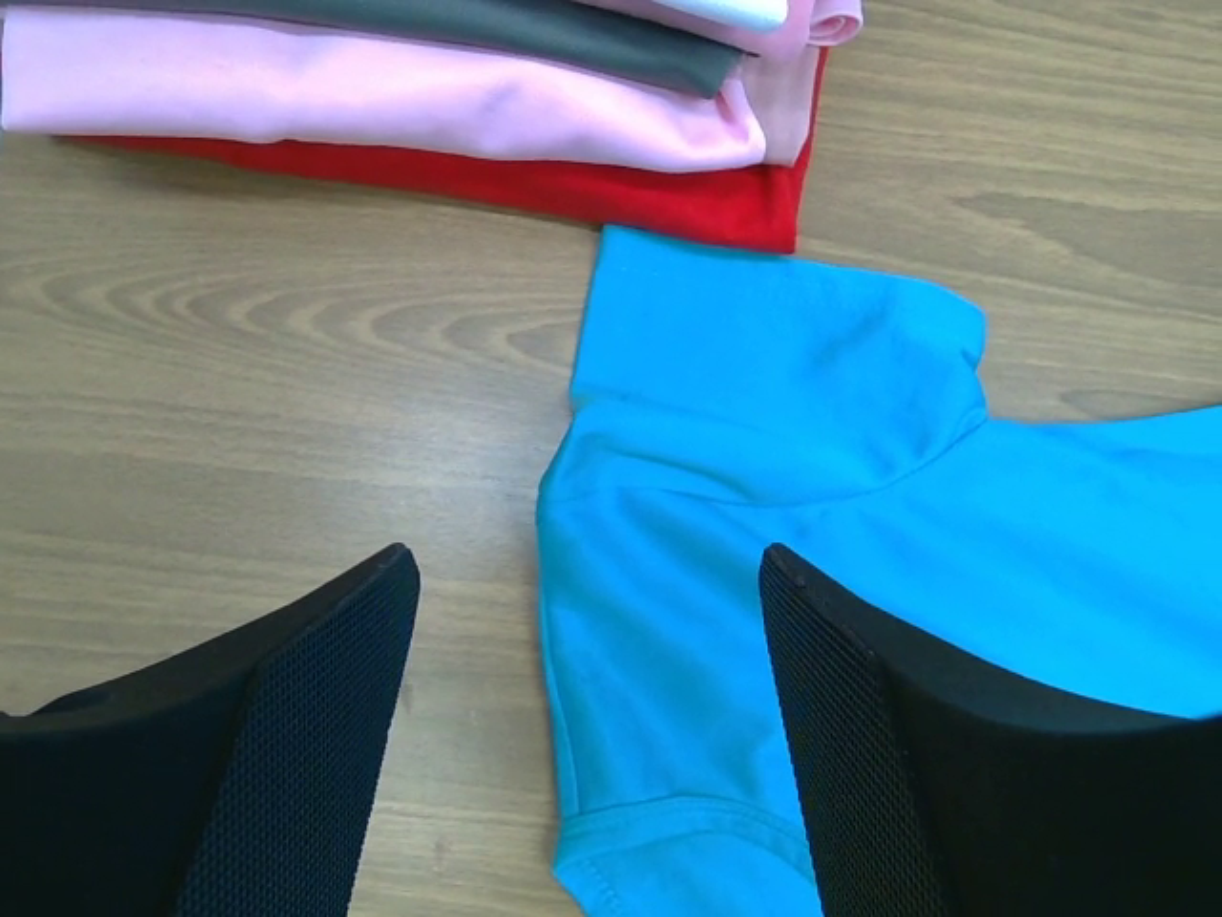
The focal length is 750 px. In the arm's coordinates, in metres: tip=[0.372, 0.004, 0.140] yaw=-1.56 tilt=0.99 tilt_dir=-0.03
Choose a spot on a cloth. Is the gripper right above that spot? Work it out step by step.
Cloth: pixel (86, 71)
Spot straight below the gripper: (574, 559)
Error right in the image ~ -0.146 m
Error up in the image ~ 0.143 m
Image right, in the arm's axes = (cos(yaw), sin(yaw)) = (cos(-1.56), sin(-1.56)) = (0.011, -1.000)
Image up, in the arm's axes = (-sin(yaw), cos(yaw)) = (1.000, 0.011)
Move = error right * image right + error up * image up = -0.146 * (0.011, -1.000) + 0.143 * (1.000, 0.011) = (0.141, 0.148) m
Target = tip + move = (0.372, 0.004) + (0.141, 0.148) = (0.513, 0.152) m
Distance to move = sqrt(0.141**2 + 0.148**2) = 0.204 m
Lined up (within 0.02 m)? 0.204 >= 0.02, so no
